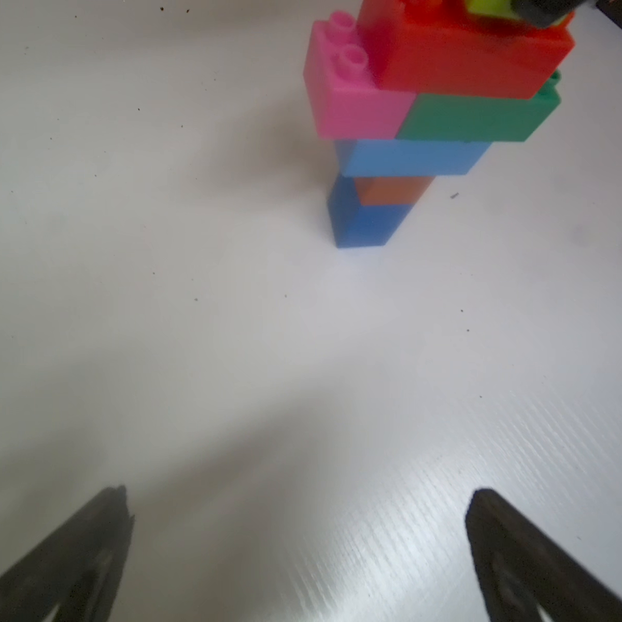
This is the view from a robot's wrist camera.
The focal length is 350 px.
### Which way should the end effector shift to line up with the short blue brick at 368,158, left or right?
From what I can see, right.

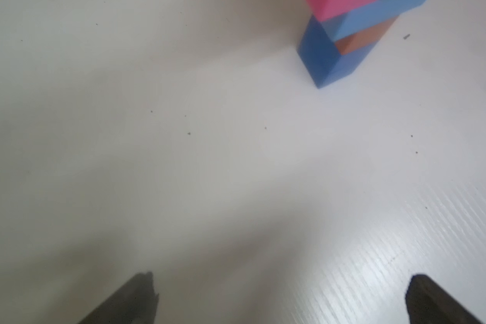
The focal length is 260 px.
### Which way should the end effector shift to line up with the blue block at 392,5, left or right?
From what I can see, right.

